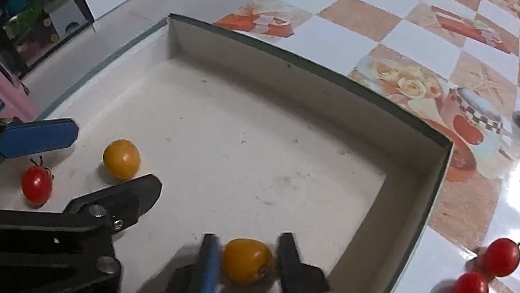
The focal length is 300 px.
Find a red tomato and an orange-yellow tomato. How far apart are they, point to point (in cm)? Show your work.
Red tomato: pixel (470, 289), depth ≈ 9.9 cm
Orange-yellow tomato: pixel (246, 256), depth ≈ 11.3 cm
Gap in the image plane ≈ 10.4 cm
Depth gap = 11.3 − 9.9 = 1.4 cm
Total distance = √(gap in the image plane² + depth gap²) = √(10.4² + 1.4²) = 10.5 cm
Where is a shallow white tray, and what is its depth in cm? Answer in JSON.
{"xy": [260, 142], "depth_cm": 16.7}
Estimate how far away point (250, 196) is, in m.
0.150
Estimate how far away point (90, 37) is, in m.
1.331
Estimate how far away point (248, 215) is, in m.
0.144
